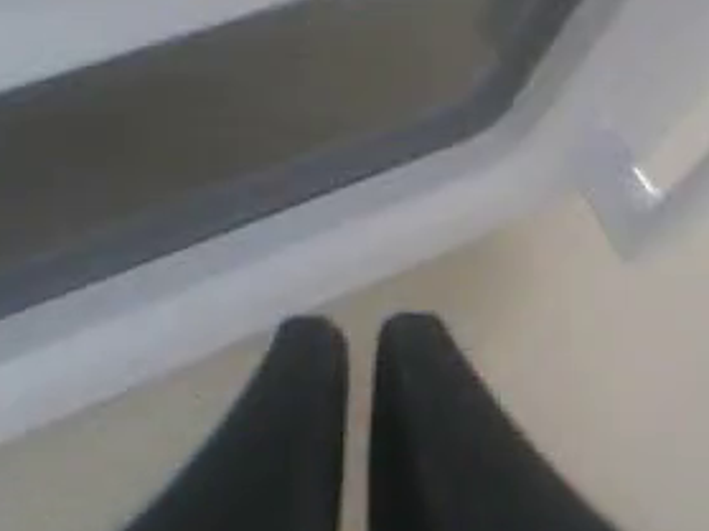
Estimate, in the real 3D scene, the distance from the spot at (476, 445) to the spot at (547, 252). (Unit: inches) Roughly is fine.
Roughly 12 inches.

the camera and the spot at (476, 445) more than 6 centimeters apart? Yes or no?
Yes

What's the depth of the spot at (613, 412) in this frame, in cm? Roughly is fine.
38 centimeters or so.

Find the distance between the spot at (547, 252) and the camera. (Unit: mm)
About 404 millimeters from the camera.

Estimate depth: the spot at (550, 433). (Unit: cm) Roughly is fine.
That's 38 centimeters.

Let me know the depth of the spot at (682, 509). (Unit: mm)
It's about 375 millimeters away.

